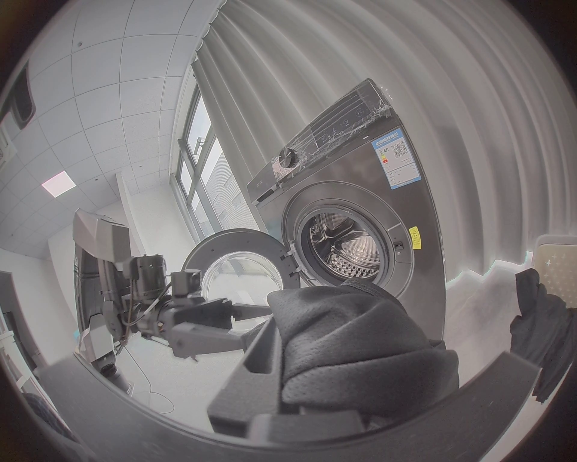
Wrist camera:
estimated depth of the spot at pixel (313, 143)	0.36 meters
the spot at pixel (313, 143) ↔ the spot at pixel (406, 195) distance	0.25 meters
est. distance the spot at pixel (306, 212) to the spot at pixel (172, 191)	4.40 meters
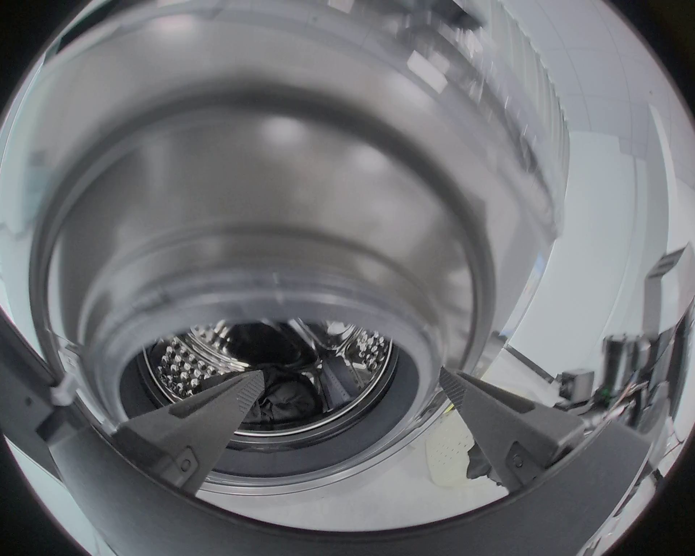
estimated depth of the spot at pixel (268, 329)	0.42 meters
the spot at pixel (425, 375) ↔ the spot at pixel (392, 207) distance	0.16 meters
est. distance the spot at pixel (268, 329) to the spot at pixel (349, 201)	0.42 meters
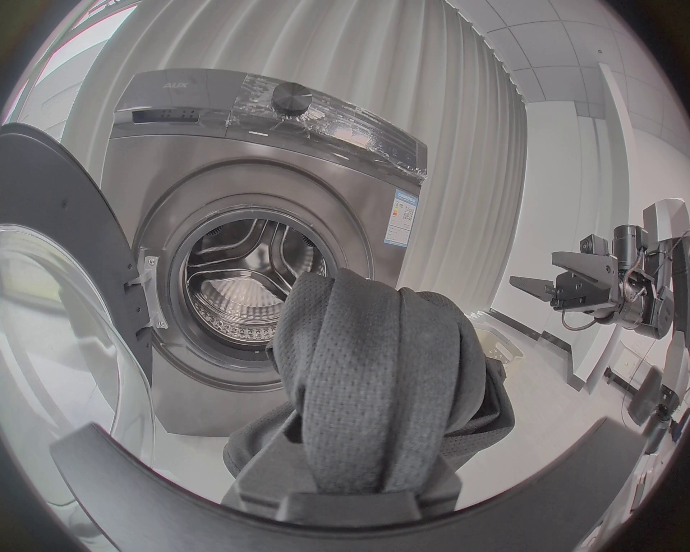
estimated depth of the spot at pixel (444, 149)	0.86 meters
the spot at pixel (444, 149) ↔ the spot at pixel (238, 211) distance	1.13 meters
est. distance the spot at pixel (419, 150) to the spot at pixel (177, 322)	0.57 meters
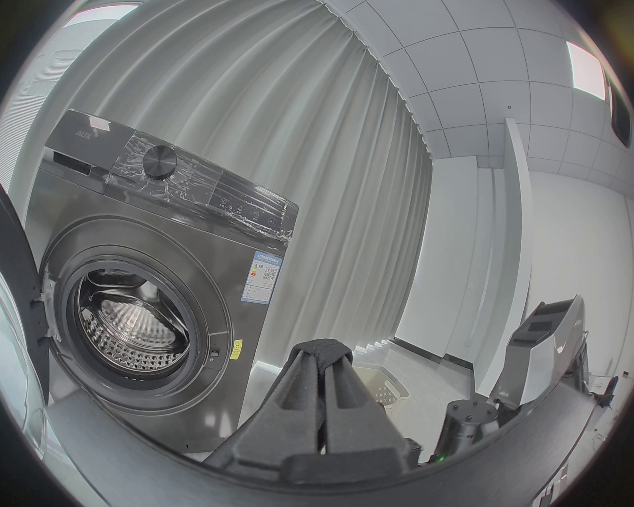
estimated depth of the spot at pixel (360, 238)	1.23 meters
the spot at pixel (290, 313) ↔ the spot at pixel (303, 218) distance	0.55 meters
est. distance the spot at pixel (360, 238) to the spot at pixel (319, 210)	0.41 meters
